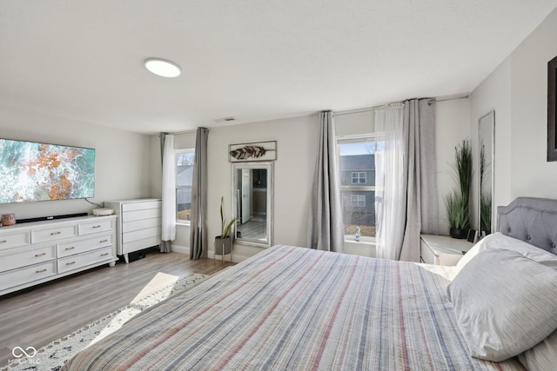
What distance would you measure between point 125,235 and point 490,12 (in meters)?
5.01

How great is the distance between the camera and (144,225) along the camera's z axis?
425 centimetres

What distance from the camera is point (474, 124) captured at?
250 cm

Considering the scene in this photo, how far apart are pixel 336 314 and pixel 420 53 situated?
197 cm

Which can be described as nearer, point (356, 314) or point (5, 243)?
point (356, 314)

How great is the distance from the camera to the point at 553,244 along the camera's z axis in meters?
1.21

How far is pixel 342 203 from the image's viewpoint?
338 centimetres

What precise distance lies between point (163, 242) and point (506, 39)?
5.32 m

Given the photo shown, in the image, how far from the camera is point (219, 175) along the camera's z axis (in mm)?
4160

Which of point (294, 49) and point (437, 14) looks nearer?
point (437, 14)

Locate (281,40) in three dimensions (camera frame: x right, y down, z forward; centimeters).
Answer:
(2, -102, 161)

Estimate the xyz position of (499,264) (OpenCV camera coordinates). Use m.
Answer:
(1.04, 0.37, 1.08)

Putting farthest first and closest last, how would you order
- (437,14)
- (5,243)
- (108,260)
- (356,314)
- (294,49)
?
(108,260) > (5,243) > (294,49) > (437,14) > (356,314)

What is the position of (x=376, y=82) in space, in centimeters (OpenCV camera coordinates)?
(99, -104, 230)

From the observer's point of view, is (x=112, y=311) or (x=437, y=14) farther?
(x=112, y=311)

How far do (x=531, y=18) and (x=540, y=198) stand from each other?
1108 mm

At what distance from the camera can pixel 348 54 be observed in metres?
1.79

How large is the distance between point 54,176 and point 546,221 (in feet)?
17.1

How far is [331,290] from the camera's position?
55.9 inches

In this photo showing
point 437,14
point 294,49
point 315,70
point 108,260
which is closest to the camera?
point 437,14

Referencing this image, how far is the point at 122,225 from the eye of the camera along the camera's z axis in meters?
3.87

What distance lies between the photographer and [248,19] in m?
1.41

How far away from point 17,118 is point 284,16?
3.96m
